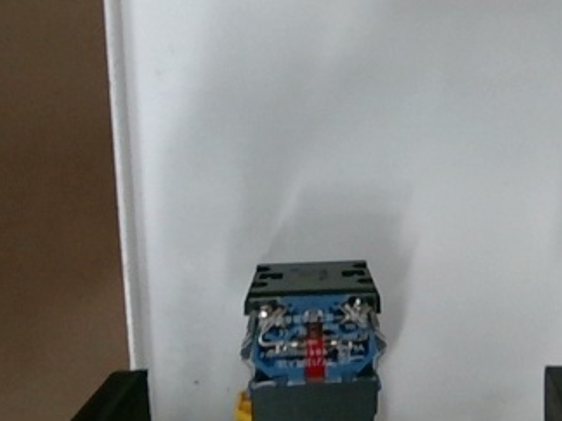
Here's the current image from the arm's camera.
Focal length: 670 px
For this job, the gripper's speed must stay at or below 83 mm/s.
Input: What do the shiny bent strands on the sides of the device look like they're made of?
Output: Metal wire
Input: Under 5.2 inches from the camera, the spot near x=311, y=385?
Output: No.
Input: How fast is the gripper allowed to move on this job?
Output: It may move at up to 83 mm/s.
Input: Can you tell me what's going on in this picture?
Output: A small boxy electrical-looking part with a dark top and base, a blue middle and a red strip sits on a white surface, with dark gripper tips at the lower edges and a brown area on the left.
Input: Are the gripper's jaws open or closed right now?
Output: Open
